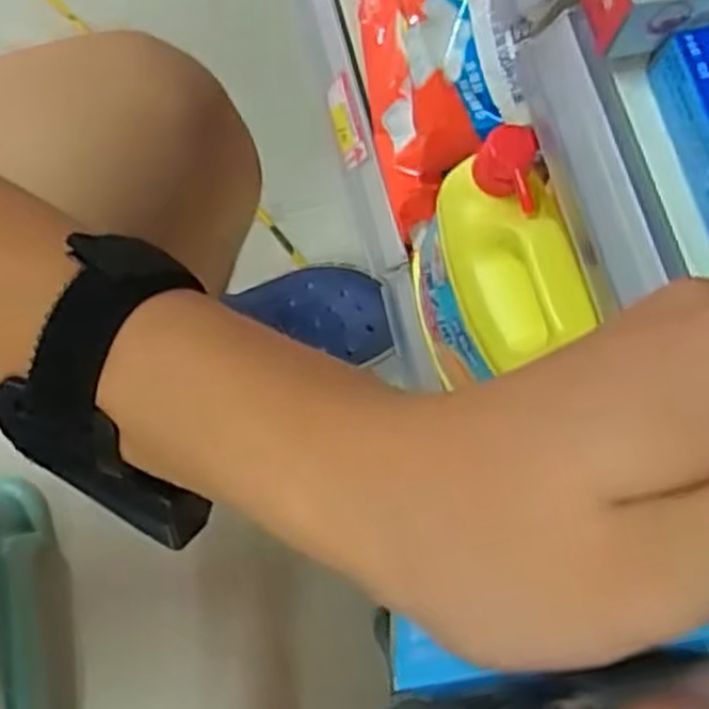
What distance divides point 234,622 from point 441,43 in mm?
587

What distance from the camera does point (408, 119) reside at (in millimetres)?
656

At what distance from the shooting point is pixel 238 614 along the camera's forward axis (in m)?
0.83

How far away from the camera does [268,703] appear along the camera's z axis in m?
0.81

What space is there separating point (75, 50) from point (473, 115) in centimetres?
37.1

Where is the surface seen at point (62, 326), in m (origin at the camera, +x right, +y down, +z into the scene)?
(-0.075, -0.007, 0.205)

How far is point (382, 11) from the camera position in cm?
69.3

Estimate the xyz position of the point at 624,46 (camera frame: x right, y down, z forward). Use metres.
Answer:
(0.116, -0.134, 0.353)

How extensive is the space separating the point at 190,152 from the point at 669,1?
206 millimetres

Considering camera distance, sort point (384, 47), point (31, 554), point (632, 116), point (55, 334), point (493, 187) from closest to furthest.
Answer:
point (55, 334), point (632, 116), point (493, 187), point (384, 47), point (31, 554)

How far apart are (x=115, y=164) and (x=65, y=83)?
0.04m

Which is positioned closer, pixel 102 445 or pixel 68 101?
pixel 102 445

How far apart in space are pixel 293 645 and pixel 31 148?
63.7 centimetres

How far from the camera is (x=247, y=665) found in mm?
822

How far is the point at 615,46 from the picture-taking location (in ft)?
1.16

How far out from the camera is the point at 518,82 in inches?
22.74

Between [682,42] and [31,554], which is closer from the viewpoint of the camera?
[682,42]

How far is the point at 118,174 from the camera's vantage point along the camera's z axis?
0.32 meters

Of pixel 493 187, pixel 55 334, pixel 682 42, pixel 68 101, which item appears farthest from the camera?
pixel 493 187

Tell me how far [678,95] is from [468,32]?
0.28m

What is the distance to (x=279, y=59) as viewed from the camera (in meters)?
1.23

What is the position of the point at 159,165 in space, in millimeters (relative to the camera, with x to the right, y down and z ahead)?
(-79, -76, 321)

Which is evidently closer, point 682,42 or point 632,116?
point 682,42
